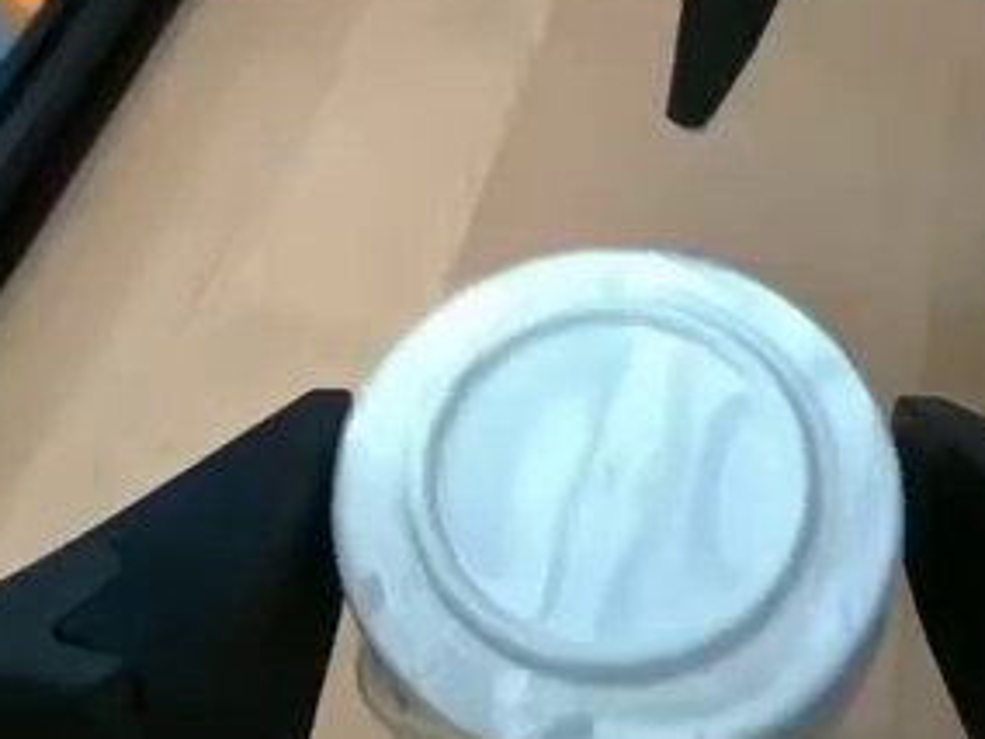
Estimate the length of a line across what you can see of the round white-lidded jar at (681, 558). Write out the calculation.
Actual size ≈ 4.2 cm
Endpoints: (341, 558), (896, 558)
Size in the image = 896 - 341 = 555 px
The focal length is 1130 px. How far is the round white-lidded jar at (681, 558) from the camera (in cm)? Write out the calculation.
Distance from the camera = focal length · actual size / size in the image = 1130 · 4.2 / 555 = 8.6 cm
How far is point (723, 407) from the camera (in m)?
0.090
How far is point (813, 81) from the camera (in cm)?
25.1
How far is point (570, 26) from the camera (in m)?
0.273
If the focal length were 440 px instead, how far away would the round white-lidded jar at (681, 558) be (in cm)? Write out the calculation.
Distance from the camera = focal length · actual size / size in the image = 440 · 4.2 / 555 = 3.3 cm
